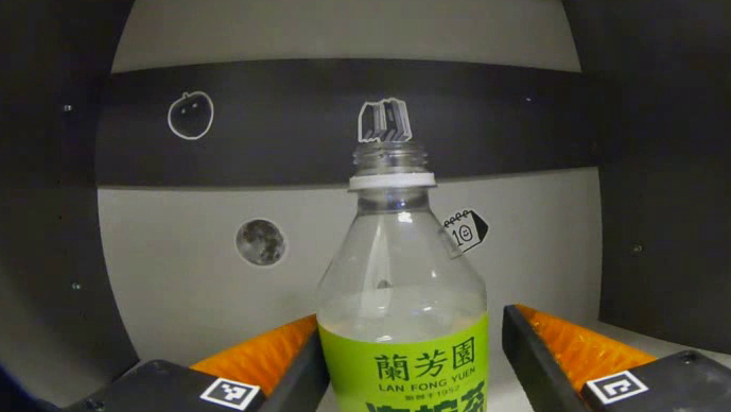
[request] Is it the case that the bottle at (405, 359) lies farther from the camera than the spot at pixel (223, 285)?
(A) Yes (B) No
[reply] B
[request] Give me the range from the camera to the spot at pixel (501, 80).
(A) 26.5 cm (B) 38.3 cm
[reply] A
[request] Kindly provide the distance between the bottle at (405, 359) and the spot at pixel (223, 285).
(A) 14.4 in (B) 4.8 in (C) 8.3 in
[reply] C
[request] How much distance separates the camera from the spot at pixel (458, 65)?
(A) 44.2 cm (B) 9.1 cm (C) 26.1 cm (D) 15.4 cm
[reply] C
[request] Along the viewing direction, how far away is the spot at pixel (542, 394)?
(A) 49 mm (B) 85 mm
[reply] B
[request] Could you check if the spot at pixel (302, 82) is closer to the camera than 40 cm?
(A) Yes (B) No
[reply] A
